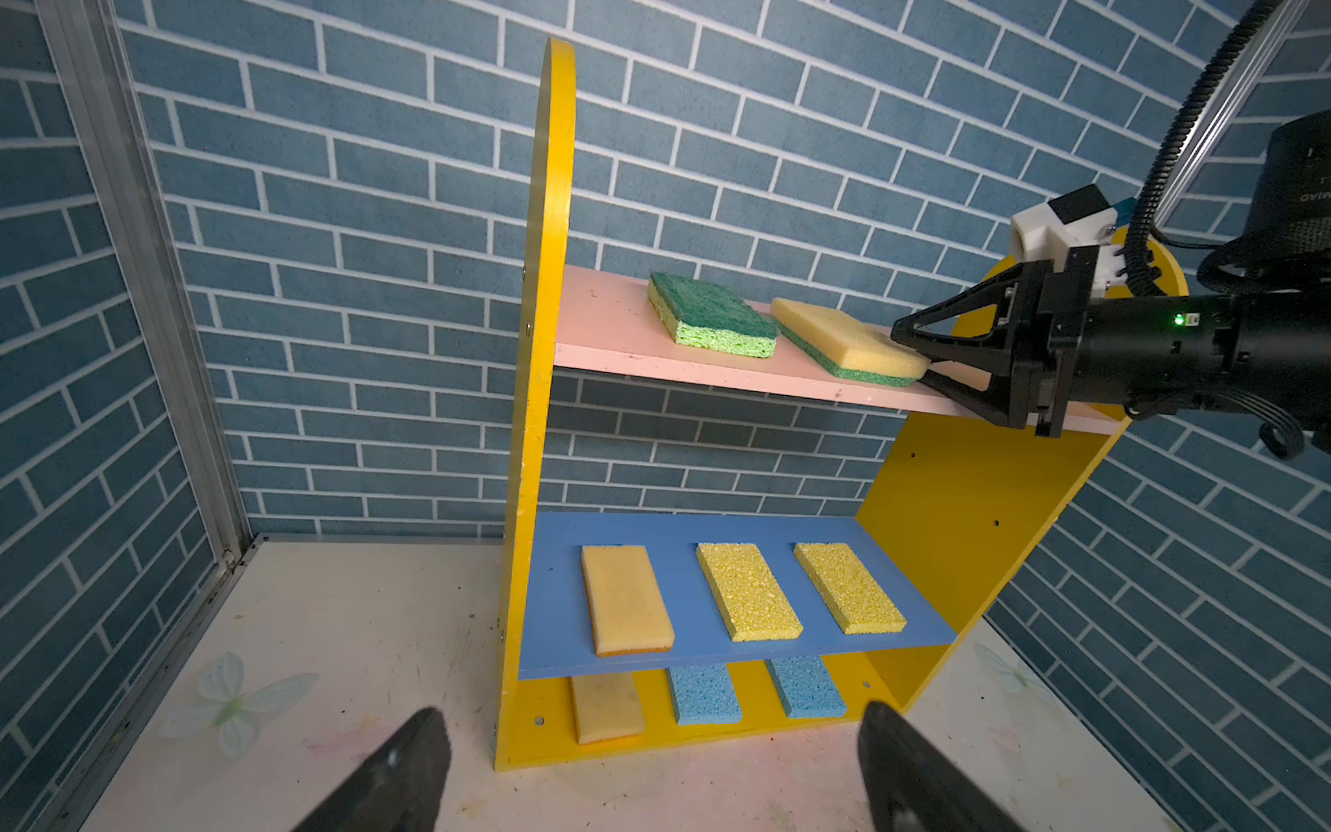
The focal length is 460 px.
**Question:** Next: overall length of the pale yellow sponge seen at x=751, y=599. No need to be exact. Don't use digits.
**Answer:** Eleven centimetres.

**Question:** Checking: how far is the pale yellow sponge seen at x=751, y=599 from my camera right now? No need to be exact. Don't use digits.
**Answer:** Forty-nine centimetres.

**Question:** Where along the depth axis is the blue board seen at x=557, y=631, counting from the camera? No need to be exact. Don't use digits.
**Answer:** Forty-three centimetres.

